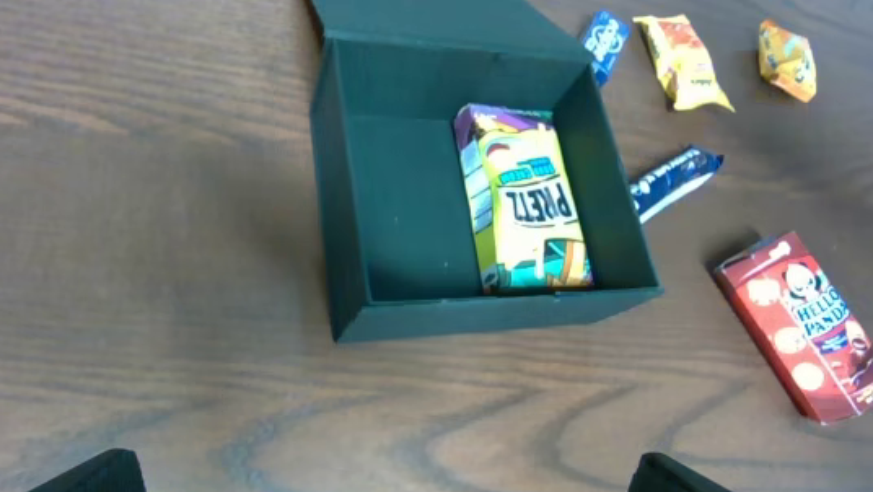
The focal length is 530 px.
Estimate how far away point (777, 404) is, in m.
0.430
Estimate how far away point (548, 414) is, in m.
0.374
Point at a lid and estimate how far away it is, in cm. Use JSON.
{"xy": [495, 23], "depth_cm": 40.0}
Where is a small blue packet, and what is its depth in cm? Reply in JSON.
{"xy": [679, 176], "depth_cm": 45.0}
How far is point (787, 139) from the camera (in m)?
0.546
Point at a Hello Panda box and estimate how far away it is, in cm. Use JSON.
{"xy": [792, 308], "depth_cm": 41.2}
